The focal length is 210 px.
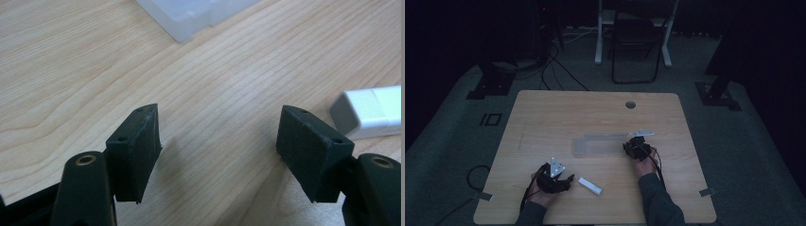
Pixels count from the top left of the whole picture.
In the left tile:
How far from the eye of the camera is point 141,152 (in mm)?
75

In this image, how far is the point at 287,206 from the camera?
9.5 cm

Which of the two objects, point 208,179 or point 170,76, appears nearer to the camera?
point 208,179

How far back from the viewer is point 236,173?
10.4cm

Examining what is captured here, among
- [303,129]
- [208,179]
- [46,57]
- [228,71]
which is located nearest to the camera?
[303,129]

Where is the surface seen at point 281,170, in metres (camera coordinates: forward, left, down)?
(0.103, -0.040, 0.029)

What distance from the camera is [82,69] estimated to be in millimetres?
146

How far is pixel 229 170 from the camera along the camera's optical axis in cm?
10.5

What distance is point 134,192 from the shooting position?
0.233 feet

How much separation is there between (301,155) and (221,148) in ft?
0.143

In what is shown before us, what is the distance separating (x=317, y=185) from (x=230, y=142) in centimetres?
5.0

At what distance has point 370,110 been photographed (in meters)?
0.091

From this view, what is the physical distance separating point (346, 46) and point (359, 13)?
0.037 meters

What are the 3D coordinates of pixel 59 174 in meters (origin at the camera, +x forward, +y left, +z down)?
(0.112, 0.077, 0.034)

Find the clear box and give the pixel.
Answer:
(189,14)

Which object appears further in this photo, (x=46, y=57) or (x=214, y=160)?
(x=46, y=57)

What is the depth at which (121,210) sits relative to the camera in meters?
0.099

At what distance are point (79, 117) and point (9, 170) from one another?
0.046m
